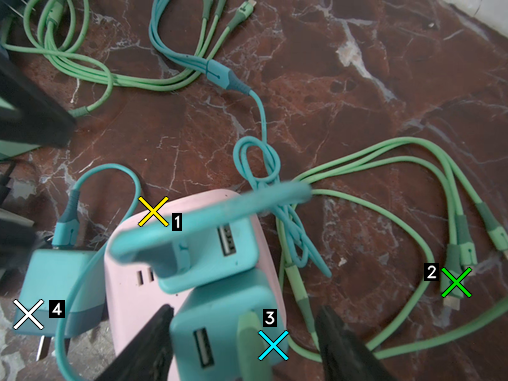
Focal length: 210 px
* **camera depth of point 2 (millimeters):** 147
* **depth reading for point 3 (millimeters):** 76
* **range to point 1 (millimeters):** 131
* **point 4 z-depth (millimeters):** 119
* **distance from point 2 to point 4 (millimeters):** 267
